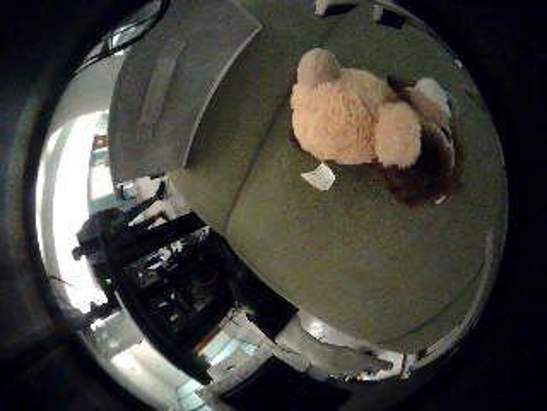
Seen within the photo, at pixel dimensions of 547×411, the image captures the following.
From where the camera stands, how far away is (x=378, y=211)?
0.391 feet

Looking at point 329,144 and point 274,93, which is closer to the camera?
point 329,144

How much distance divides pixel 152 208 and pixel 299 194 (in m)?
3.070

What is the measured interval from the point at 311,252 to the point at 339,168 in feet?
0.392

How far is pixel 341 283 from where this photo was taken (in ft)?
0.537

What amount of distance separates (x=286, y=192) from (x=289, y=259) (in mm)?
109

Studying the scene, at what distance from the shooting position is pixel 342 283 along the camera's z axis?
162 mm

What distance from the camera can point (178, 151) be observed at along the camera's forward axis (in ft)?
0.715

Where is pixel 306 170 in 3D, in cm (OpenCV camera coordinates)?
(4.3, -3.8, 14.9)

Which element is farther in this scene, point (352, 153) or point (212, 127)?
point (212, 127)

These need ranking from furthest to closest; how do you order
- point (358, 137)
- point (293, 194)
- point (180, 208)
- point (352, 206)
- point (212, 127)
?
point (180, 208)
point (212, 127)
point (293, 194)
point (352, 206)
point (358, 137)

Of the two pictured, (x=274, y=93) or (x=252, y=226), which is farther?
(x=252, y=226)

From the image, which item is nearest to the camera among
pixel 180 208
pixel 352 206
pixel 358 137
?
pixel 358 137

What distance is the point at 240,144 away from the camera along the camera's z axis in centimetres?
18.2

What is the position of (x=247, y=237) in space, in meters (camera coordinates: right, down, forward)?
(-0.043, 0.065, 0.232)

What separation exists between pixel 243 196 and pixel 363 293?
0.256 meters

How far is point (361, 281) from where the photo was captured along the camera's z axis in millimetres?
147

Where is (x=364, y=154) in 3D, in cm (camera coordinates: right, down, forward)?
(5.9, -3.0, 6.7)

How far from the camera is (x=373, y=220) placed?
12.4cm

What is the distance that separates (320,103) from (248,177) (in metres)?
0.152

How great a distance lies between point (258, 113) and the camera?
0.509 feet

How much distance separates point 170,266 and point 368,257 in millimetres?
633

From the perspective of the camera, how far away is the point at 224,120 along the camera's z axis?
0.180 m
